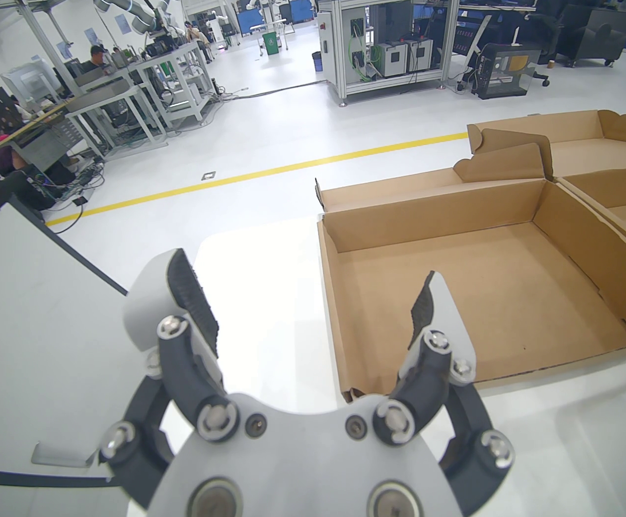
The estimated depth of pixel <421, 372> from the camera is 7.5 centimetres.
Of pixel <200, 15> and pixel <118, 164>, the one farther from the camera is pixel <200, 15>.
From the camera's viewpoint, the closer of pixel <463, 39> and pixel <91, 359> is pixel <91, 359>.
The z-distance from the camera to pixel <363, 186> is 54.4 centimetres.
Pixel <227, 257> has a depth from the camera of 39.3 centimetres.
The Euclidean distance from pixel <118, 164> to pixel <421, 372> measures 383.9 centimetres.
